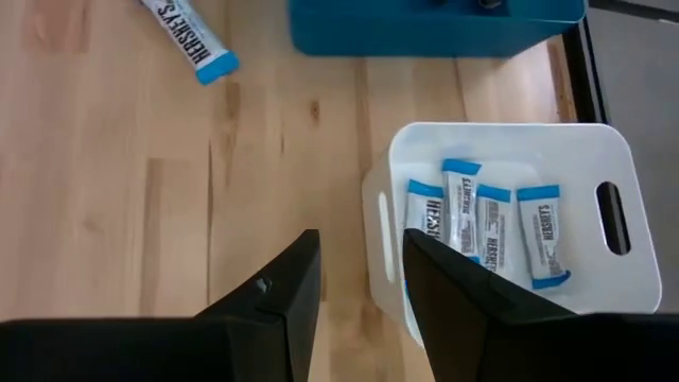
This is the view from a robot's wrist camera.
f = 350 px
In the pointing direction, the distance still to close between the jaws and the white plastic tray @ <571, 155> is 0.18 m.
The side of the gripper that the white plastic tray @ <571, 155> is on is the right.
